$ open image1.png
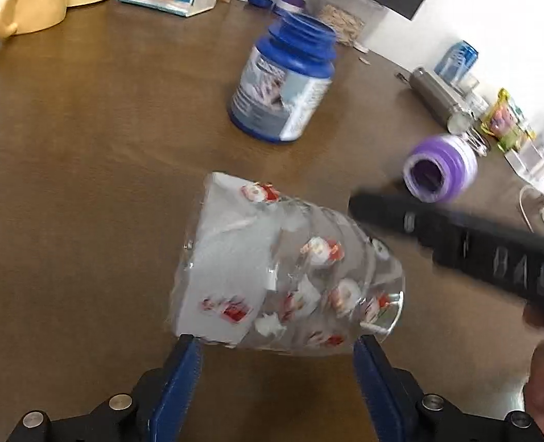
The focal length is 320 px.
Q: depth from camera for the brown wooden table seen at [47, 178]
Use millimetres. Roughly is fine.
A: 156 mm
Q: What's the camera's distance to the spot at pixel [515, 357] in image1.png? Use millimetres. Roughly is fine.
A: 218 mm
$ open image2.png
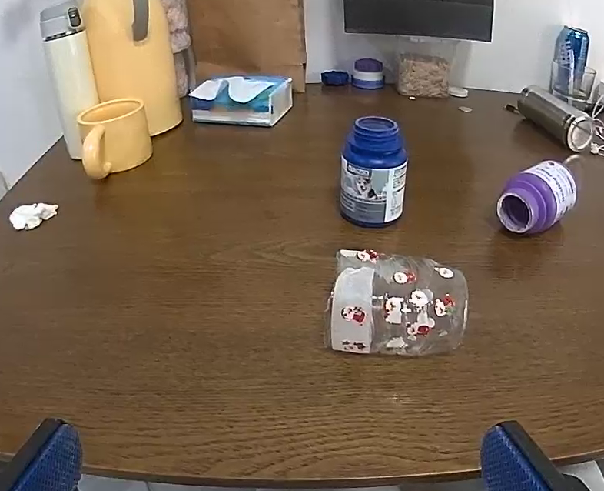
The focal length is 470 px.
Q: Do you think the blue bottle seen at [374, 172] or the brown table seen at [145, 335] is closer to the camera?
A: the brown table
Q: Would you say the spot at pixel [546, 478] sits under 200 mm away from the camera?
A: yep
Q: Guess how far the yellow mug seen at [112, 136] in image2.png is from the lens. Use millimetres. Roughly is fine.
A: 561 mm
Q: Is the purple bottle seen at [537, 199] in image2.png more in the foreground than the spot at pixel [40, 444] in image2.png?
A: nope
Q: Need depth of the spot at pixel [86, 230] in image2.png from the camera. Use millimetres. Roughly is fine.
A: 477 mm
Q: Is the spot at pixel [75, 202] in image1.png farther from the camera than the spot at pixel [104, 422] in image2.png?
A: nope
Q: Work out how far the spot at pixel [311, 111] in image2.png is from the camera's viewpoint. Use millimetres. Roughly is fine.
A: 743 mm
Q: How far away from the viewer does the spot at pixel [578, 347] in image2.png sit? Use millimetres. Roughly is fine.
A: 329 mm
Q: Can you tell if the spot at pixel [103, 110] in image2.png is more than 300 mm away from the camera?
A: yep
